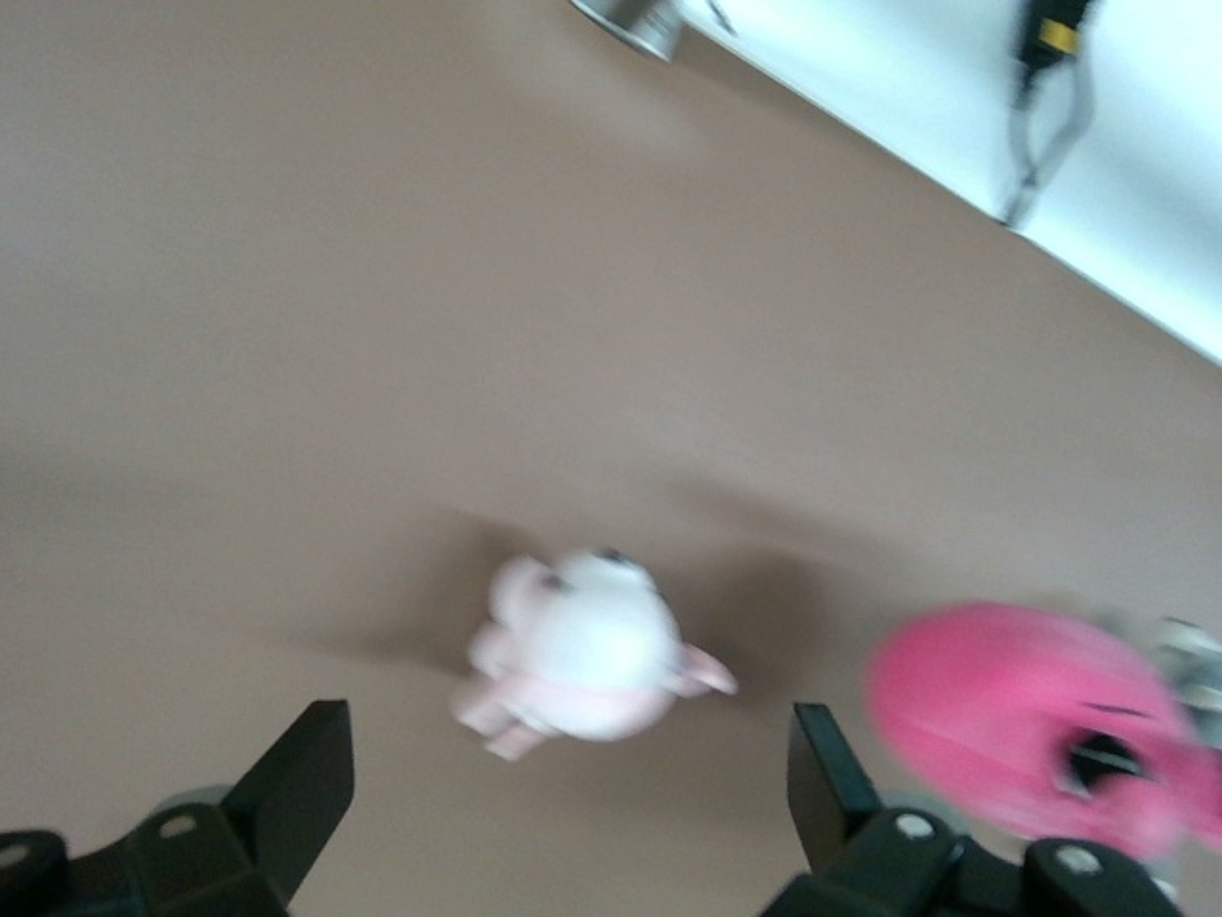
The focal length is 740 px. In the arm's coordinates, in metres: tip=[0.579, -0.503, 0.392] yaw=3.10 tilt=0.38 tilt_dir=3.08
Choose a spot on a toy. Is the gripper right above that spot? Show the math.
Toy: at (579, 658)
Going straight down, the gripper lands at: (399, 509)
Gap right in the picture ≈ 0.079 m
Gap up in the picture ≈ -0.069 m
Picture right, in the arm's axes = (cos(yaw), sin(yaw)) = (cos(3.10), sin(3.10)) = (-0.999, 0.042)
Picture up, in the arm's axes = (-sin(yaw), cos(yaw)) = (-0.042, -0.999)
Move = gap right × picture right + gap up × picture up = 0.079 × (-0.999, 0.042) + (-0.069) × (-0.042, -0.999) = (-0.076, 0.072) m
New position = tip + move = (0.579, -0.503) + (-0.076, 0.072) = (0.503, -0.431) m
Length of the move = √((-0.076)² + 0.072²) = 0.105 m
Lined up (within 0.02 m)? 0.105 ≥ 0.02, so no
